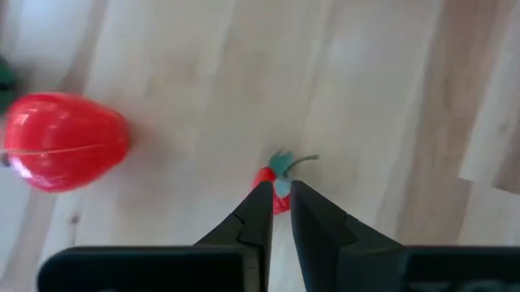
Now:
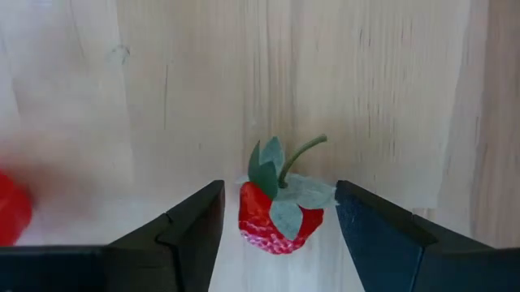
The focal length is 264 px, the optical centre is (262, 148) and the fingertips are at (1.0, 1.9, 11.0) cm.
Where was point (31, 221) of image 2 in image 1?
[125, 155]
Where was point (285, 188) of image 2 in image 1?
[286, 177]
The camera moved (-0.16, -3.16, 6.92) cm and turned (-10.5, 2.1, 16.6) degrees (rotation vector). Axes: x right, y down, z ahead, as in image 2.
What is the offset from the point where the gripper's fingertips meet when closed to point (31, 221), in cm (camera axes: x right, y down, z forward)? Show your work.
Same point in image 1: (125, 155)
Lens distortion: small
Without the rotation = (125, 155) rotated by (10.5, -2.1, -16.6) degrees = (114, 148)
Parallax in x = 114 − 31 = 83 px
Pixels from centre = 114 − 262 = -148 px
Depth = (focal length × move right − pixels from centre × move ahead) / parallax = (264 × (-0.16) − (-148) × 6.92) / 83 = (-42.24 − (-1024.16)) / 83 = 981.92 / 83 = 11.8 cm
Right of the camera ≈ -10.5 cm
Down from the camera ≈ 3.3 cm
Offset = (right, down, depth) − fingertips = (-10.5, 3.3, 11.8) − (1.0, 1.9, 11.0) = (-11.5, 1.4, 0.8) cm
Between the fingers? no
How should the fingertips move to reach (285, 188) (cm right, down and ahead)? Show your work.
Same point in image 1: (286, 177)
Lens distortion: small
Without the rotation = (286, 177) rotated by (10.5, -2.1, -16.6) degrees = (277, 122)
Parallax in y = 122 − 188 = -66 px
Pixels from centre = 122 − 148 = -26 px
Depth = (focal length × move down − pixels from centre × move ahead) / parallax = (264 × (-3.16) − (-26) × 6.92) / (-66) = (-834.24 − (-179.92)) / (-66) = -654.32 / (-66) = 9.9 cm
Right of the camera = (x − centre x) × depth / focal length = (285 − 262) × 9.9 / 264 = 0.9 cm
Down from the camera = (y − centre y) × depth / focal length = (188 − 148) × 9.9 / 264 = 1.5 cm
Offset = (right, down, depth) − fingertips = (0.9, 1.5, 9.9) − (1.0, 1.9, 11.0) = (-0.1, -0.4, -1.1) cm
Between the fingers? yes
